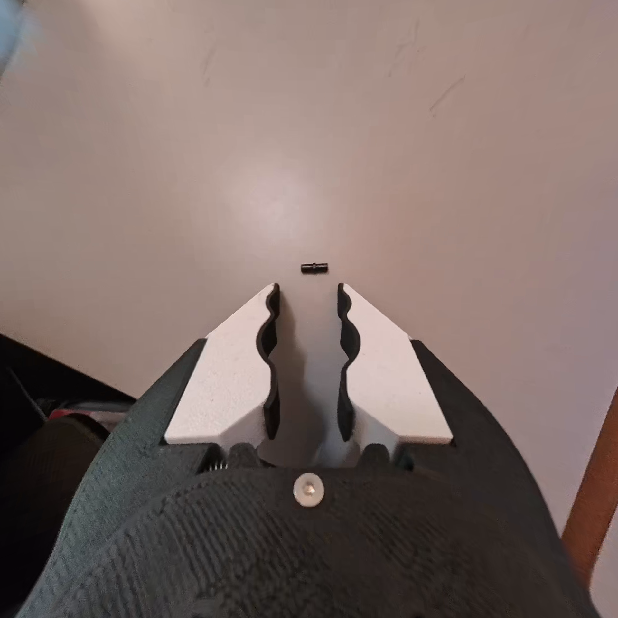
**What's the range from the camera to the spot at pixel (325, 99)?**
164mm

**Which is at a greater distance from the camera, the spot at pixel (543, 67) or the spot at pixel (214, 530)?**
the spot at pixel (543, 67)

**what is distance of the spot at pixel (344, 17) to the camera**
166mm

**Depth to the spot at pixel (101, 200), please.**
167mm

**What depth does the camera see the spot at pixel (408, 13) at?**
164mm

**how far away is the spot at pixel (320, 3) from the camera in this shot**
168mm

